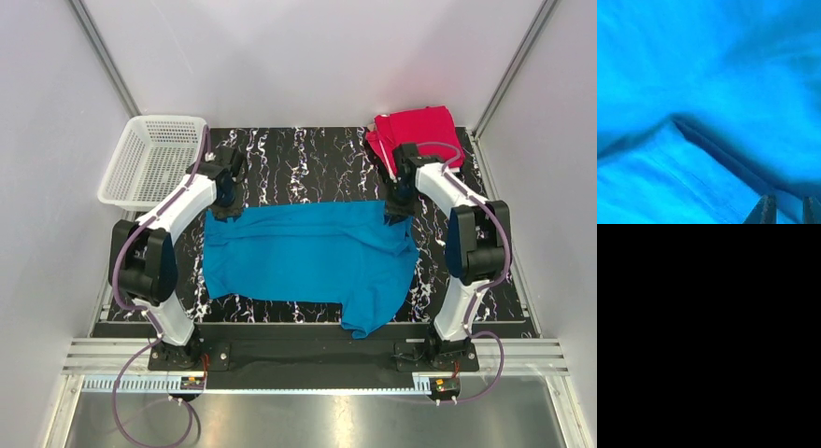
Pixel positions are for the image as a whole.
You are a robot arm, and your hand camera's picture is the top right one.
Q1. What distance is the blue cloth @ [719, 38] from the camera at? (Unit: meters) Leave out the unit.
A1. 0.161

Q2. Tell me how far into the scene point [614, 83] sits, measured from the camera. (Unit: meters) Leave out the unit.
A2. 0.191

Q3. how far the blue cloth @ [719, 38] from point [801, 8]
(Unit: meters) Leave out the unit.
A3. 0.035

